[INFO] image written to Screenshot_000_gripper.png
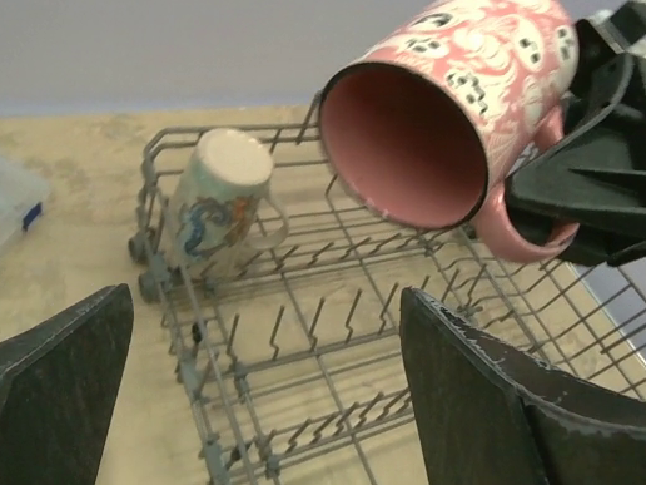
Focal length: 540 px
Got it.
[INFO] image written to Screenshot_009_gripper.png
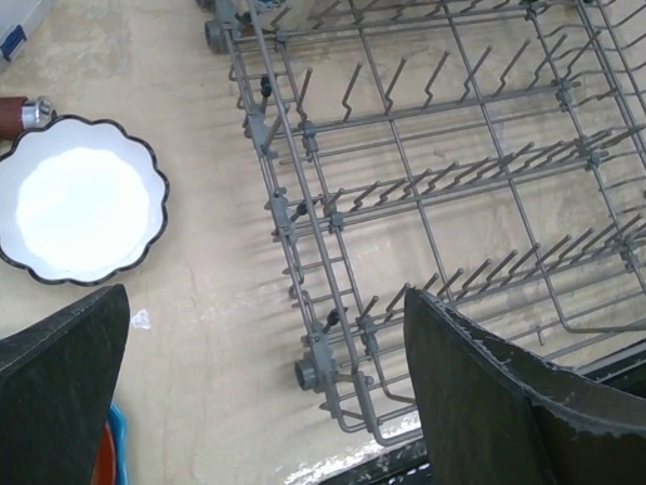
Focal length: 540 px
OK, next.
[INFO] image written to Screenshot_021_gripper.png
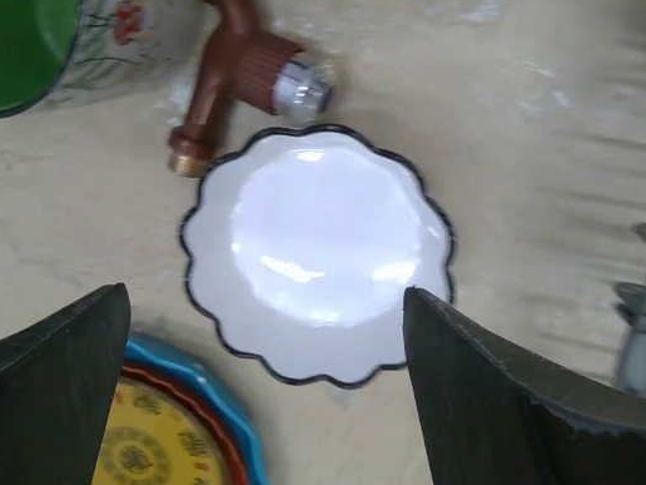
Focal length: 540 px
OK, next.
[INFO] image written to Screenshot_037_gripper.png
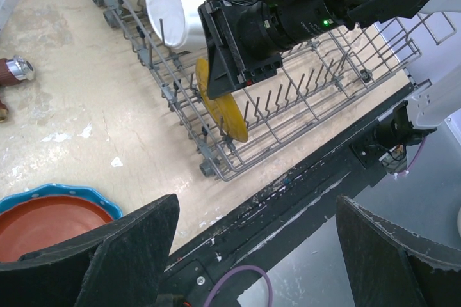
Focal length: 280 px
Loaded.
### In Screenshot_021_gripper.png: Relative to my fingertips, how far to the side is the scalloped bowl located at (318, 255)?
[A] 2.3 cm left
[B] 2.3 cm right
[B] 2.3 cm right

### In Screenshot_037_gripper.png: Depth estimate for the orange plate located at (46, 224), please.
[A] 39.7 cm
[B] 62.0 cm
[A] 39.7 cm

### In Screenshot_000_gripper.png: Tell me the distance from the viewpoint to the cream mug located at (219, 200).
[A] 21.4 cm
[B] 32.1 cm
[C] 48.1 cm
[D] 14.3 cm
[C] 48.1 cm

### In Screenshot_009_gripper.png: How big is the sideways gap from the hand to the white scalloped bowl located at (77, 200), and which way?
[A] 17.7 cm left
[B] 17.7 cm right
[A] 17.7 cm left

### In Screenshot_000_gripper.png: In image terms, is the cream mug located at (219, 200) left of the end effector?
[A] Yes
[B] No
[A] Yes

